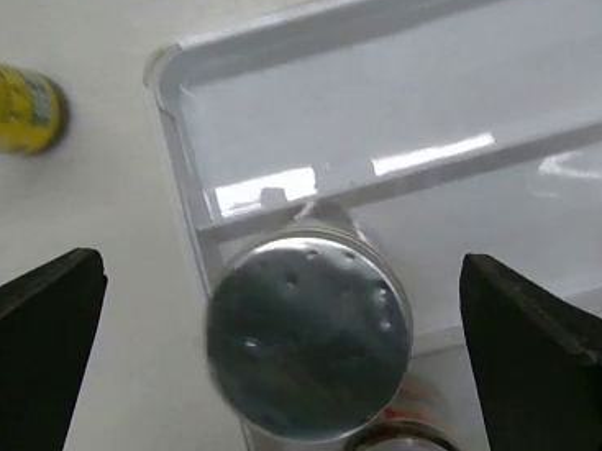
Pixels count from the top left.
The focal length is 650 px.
closer one? pixel column 361, row 420 / pixel column 18, row 355 Answer: Pixel column 18, row 355
Pixel column 548, row 437 nearer to the lens than pixel column 174, row 276? Reply YES or NO. Answer: YES
Estimate how far from the lens pixel column 238, row 228 is. I need it in inches. Answer: 12.9 inches
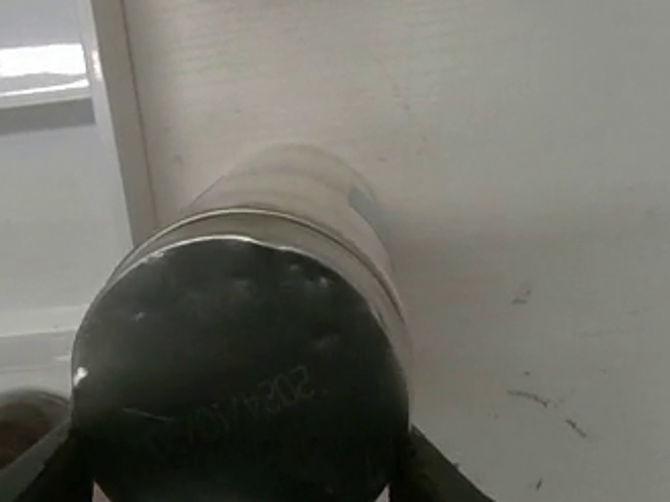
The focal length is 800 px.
Estimate how far from the lens pixel column 3, row 188 is. I need it in inches. Answer: 10.3 inches
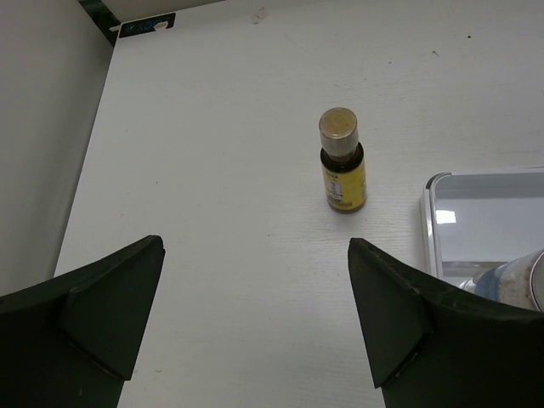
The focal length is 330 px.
Estimate how far from the lens pixel column 242, row 294 is. I need it in inches. Answer: 14.8 inches
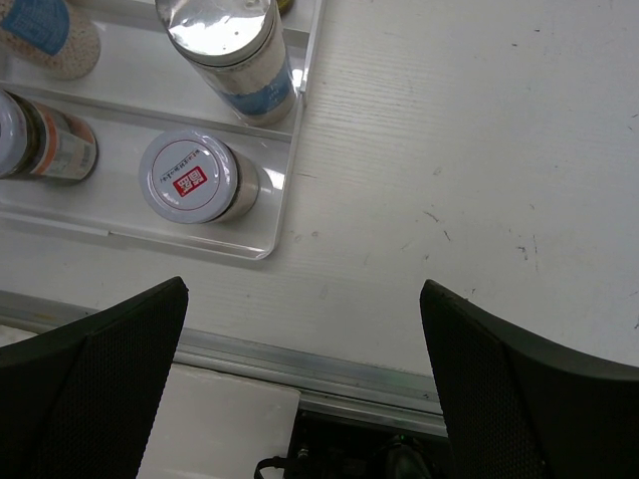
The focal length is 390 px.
Estimate how far from the lens pixel column 511, row 255 is. I need it in inches. Answer: 13.6 inches
